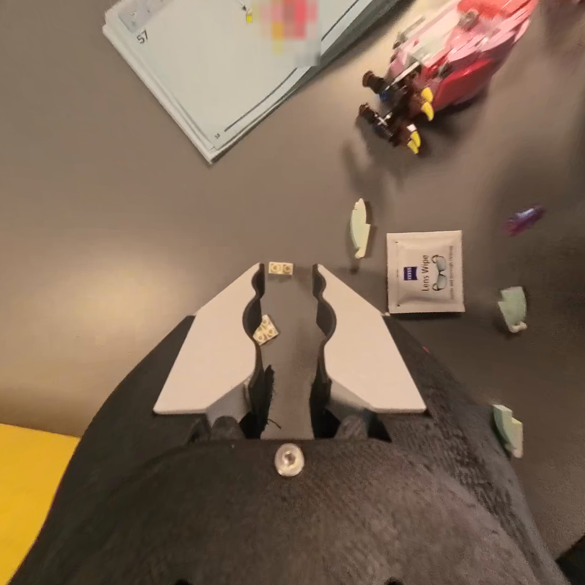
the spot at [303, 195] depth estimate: 0.17 m
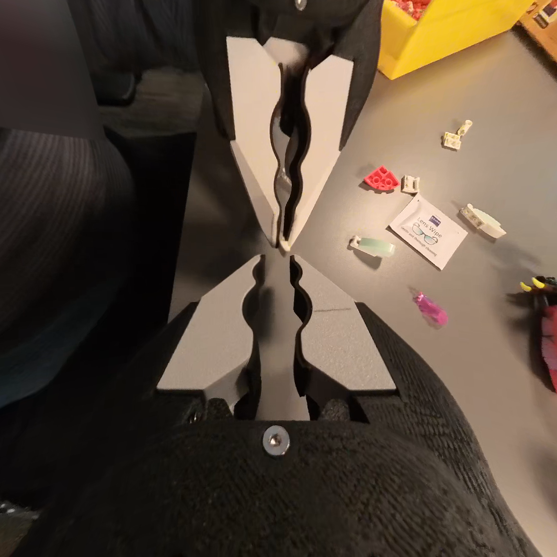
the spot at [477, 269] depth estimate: 0.19 m
